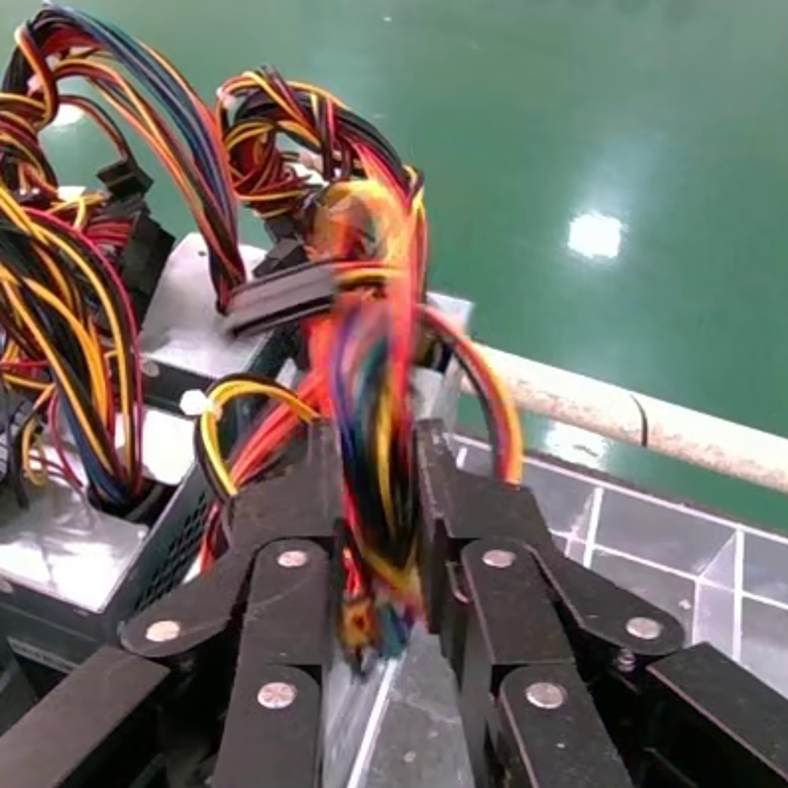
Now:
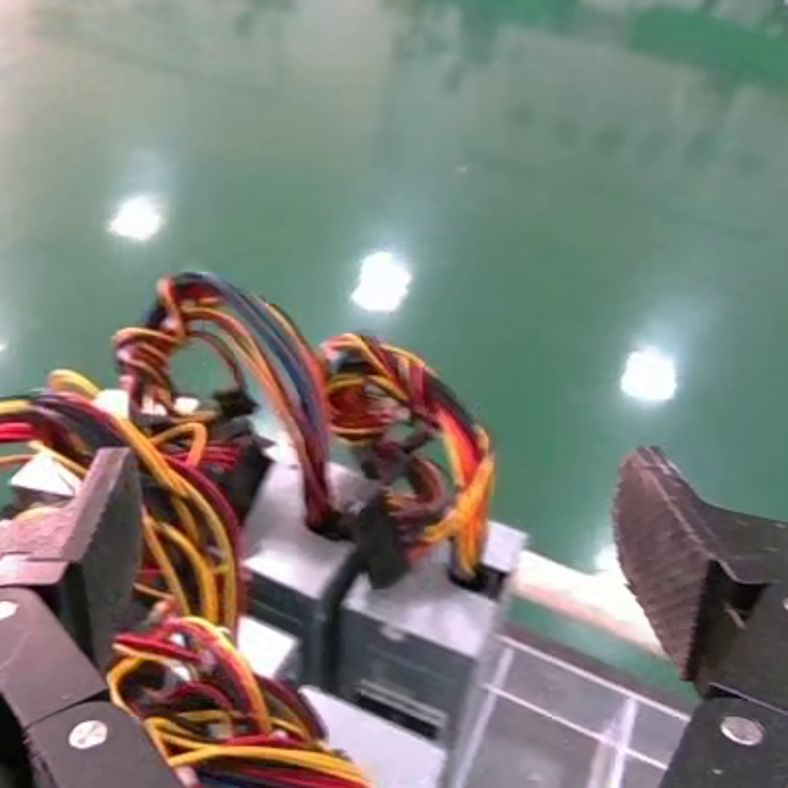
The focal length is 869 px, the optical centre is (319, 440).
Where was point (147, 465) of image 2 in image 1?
[0, 210]
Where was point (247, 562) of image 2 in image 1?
[152, 354]
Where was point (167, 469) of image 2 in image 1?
[28, 221]
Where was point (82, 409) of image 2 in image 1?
out of view
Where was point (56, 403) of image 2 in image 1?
out of view
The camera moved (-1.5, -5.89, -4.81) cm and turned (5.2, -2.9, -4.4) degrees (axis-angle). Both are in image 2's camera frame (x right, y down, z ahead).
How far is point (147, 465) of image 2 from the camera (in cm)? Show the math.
Same point in image 1: (0, 210)
Lens distortion: small
Corrected for the turn = (0, 210) rotated by (-5.2, 2.9, 4.4) degrees = (70, 275)
Shift in y = 275 − 465 = -190 px
Pixels from centre = 275 − 440 = -165 px
Depth = (focal length × move down − pixels from centre × move ahead) / shift = (869 × (-5.89) − (-165) × (-4.81)) / (-190) = (-5118.41 − 793.65) / (-190) = -5912.06 / (-190) = 31.1 cm
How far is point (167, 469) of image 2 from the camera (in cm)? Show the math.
Same point in image 1: (28, 221)
Lens distortion: small
Corrected for the turn = (28, 221) rotated by (-5.2, 2.9, 4.4) degrees = (95, 287)
Shift in y = 287 − 469 = -182 px
Pixels from centre = 287 − 440 = -153 px
Depth = (focal length × move down − pixels from centre × move ahead) / shift = (869 × (-5.89) − (-153) × (-4.81)) / (-182) = (-5118.41 − 735.93) / (-182) = -5854.34 / (-182) = 32.2 cm
